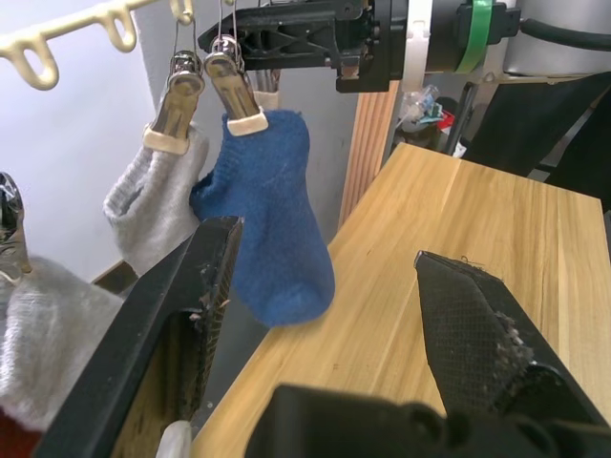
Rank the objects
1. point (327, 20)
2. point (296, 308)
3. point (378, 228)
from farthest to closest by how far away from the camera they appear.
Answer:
point (378, 228) > point (296, 308) > point (327, 20)

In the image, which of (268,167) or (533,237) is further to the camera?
(533,237)

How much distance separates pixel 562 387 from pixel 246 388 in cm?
29.5

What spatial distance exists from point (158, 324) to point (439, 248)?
0.392 metres

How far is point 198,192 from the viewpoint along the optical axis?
0.233 m

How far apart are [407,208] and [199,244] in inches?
16.43

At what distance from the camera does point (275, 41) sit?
0.182 meters

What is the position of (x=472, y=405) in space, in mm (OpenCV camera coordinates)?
(32, 34, 72)

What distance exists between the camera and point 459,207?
45.8 cm

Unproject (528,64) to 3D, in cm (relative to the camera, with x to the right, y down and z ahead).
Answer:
(12.1, -9.0, 20.2)

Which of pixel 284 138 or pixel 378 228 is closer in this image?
pixel 284 138

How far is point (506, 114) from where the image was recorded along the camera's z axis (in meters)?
0.755

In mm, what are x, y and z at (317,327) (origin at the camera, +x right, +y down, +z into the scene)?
(11, 94, 356)

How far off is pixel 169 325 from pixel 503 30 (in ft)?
0.696

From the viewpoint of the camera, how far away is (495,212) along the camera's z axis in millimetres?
444

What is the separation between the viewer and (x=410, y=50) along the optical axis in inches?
7.61

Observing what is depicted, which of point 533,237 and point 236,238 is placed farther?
point 533,237

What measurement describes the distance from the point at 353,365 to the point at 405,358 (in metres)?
0.045

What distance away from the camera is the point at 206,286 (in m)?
0.068

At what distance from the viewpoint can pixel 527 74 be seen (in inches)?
8.13

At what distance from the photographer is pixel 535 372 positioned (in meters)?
0.061

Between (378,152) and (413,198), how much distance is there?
0.292 feet

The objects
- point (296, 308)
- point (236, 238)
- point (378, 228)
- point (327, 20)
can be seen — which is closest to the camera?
point (236, 238)
